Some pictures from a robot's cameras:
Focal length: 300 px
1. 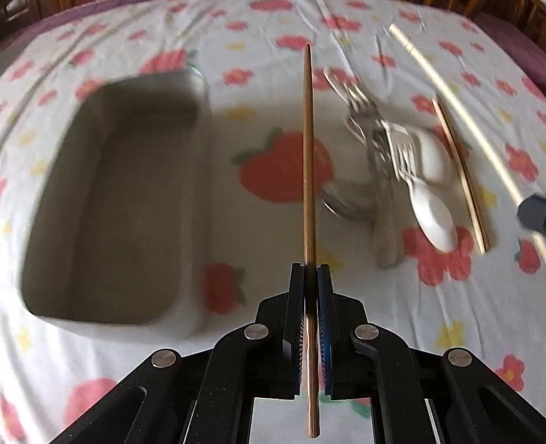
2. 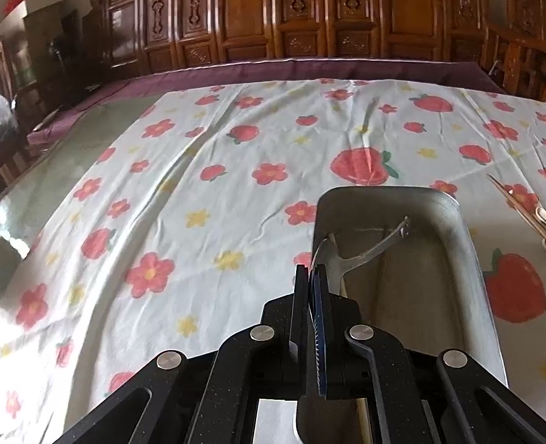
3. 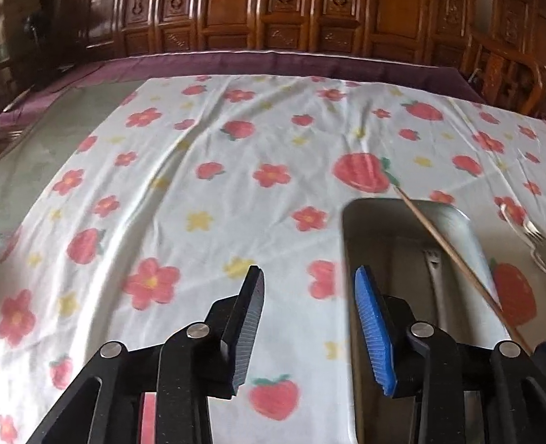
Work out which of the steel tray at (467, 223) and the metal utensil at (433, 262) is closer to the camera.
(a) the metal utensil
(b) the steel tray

(b) the steel tray

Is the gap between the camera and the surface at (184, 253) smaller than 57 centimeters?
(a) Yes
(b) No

(a) Yes

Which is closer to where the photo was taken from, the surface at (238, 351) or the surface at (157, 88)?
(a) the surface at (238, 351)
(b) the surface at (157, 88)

(a) the surface at (238, 351)

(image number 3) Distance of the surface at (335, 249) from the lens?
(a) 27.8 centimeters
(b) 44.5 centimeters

(a) 27.8 centimeters

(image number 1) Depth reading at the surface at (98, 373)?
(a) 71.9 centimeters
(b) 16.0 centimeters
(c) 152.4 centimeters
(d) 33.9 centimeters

(b) 16.0 centimeters

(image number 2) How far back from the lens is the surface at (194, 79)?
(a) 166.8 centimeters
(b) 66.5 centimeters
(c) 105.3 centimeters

(c) 105.3 centimeters

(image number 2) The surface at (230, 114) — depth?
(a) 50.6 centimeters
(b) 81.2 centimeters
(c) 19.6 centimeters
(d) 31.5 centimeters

(a) 50.6 centimeters

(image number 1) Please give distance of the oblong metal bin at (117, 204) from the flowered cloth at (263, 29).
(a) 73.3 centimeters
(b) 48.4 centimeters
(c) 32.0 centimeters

(c) 32.0 centimeters

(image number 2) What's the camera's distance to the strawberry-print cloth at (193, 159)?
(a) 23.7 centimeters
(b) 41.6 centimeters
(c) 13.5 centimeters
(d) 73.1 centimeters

(b) 41.6 centimeters

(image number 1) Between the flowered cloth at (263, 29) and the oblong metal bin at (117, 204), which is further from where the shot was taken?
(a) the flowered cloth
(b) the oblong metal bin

(a) the flowered cloth

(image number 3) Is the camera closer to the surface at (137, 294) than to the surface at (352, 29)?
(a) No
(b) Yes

(b) Yes

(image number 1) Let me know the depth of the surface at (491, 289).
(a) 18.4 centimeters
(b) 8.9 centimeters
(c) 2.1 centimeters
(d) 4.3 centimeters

(a) 18.4 centimeters

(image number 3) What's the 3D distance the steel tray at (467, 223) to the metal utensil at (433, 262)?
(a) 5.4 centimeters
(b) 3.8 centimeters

(a) 5.4 centimeters

